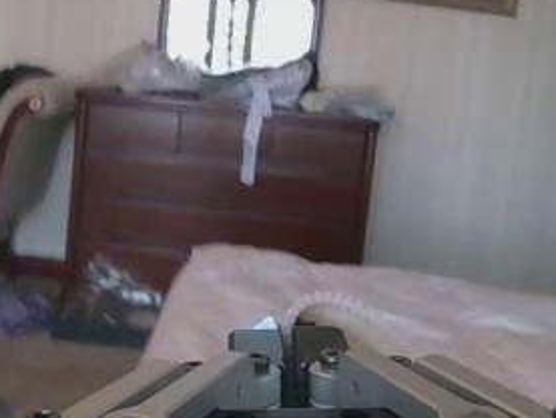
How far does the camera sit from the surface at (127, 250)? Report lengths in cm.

It's about 308.4 cm away.

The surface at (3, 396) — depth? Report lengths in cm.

227.8 cm.

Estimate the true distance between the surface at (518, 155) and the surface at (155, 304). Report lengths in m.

Around 1.734 m.

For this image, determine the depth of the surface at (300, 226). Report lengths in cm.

Its depth is about 309.7 cm.

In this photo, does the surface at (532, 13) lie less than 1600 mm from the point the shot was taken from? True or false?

false

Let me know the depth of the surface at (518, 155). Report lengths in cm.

The surface at (518, 155) sits about 356.2 cm away.

